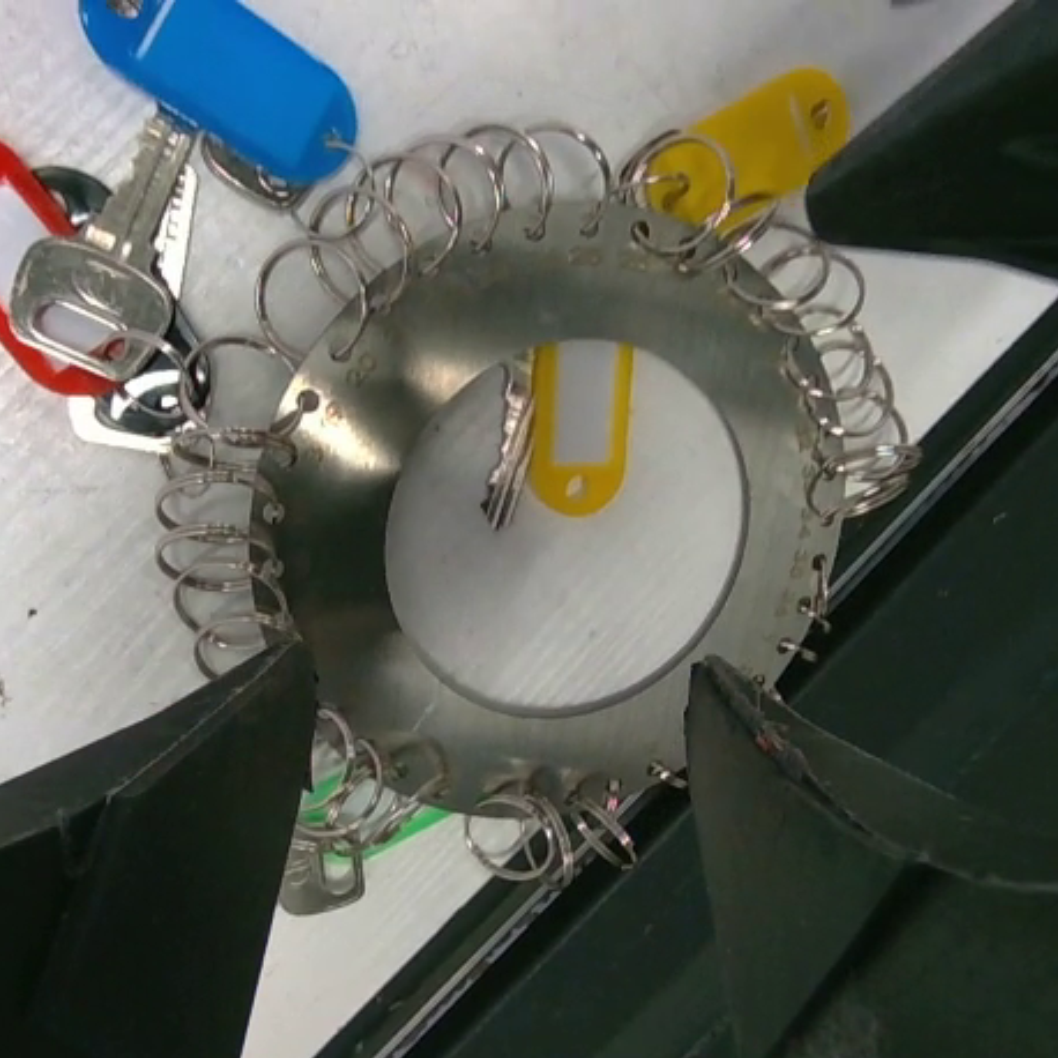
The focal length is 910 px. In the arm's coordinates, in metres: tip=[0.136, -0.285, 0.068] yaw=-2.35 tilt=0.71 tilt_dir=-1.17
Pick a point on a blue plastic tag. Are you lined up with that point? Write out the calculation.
Blue plastic tag: pixel (204, 58)
Where the gripper would land if it went straight down: (431, 589)
Offset right in the image: about -0.039 m
Offset up in the image: about 0.099 m
Image right, in the arm's axes = (cos(yaw), sin(yaw)) = (cos(-2.35), sin(-2.35)) = (-0.703, -0.711)
Image up, in the arm's axes = (-sin(yaw), cos(yaw)) = (0.711, -0.703)
Move = offset right * image right + offset up * image up = -0.039 * (-0.703, -0.711) + 0.099 * (0.711, -0.703) = (0.098, -0.042) m
Goal = tip + move = (0.136, -0.285) + (0.098, -0.042) = (0.234, -0.327) m
Distance to move = sqrt(0.098^2 + (-0.042)^2) = 0.107 m
Lined up (within 0.02 m)? 0.107 >= 0.02, so no
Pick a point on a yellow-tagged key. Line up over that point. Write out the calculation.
Yellow-tagged key: pixel (580, 380)
Where the gripper would land if it went straight down: (431, 589)
Offset right in the image: about 0.033 m
Offset up in the image: about 0.045 m
Image right, in the arm's axes = (cos(yaw), sin(yaw)) = (cos(-2.35), sin(-2.35)) = (-0.703, -0.711)
Image up, in the arm's axes = (-sin(yaw), cos(yaw)) = (0.711, -0.703)
Move = offset right * image right + offset up * image up = 0.033 * (-0.703, -0.711) + 0.045 * (0.711, -0.703) = (0.009, -0.055) m
Goal = tip + move = (0.136, -0.285) + (0.009, -0.055) = (0.145, -0.340) m
Distance to move = sqrt(0.009^2 + (-0.055)^2) = 0.056 m
Lined up already (within 0.02 m)? 0.056 >= 0.02, so no
